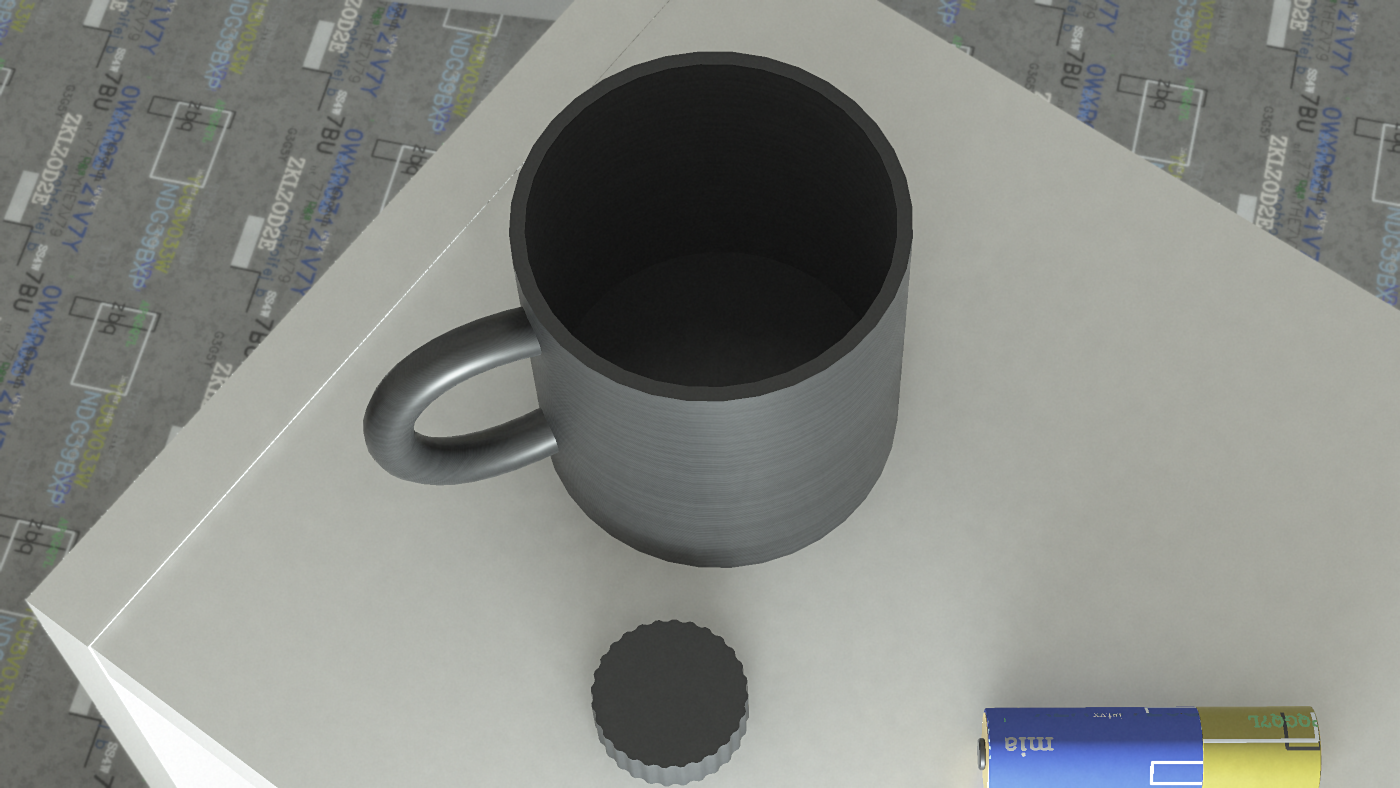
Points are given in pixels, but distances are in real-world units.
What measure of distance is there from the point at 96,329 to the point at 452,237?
1.651m

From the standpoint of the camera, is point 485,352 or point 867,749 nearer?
point 485,352

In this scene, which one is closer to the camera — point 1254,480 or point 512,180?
point 1254,480

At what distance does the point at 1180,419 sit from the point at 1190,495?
18 millimetres

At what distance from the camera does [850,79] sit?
0.621 metres

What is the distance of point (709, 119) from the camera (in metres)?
0.549

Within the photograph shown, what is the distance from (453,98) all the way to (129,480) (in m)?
0.427

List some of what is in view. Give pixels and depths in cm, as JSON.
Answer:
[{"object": "battery", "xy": [1150, 747], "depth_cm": 52.9}, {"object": "mug", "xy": [692, 285], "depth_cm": 59.4}]

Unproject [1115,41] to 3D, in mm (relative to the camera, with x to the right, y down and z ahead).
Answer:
(352, -299, 2294)

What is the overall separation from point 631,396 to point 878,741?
0.321 feet

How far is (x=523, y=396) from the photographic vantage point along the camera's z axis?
0.587 m

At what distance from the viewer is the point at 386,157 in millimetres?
2263

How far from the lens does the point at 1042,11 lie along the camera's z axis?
7.576ft

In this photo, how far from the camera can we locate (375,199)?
7.364ft

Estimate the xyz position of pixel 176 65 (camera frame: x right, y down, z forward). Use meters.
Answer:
(-0.447, -0.280, 2.310)

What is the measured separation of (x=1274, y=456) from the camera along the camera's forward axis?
57.6cm

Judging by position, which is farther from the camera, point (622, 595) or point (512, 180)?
point (512, 180)

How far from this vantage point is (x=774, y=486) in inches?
21.09
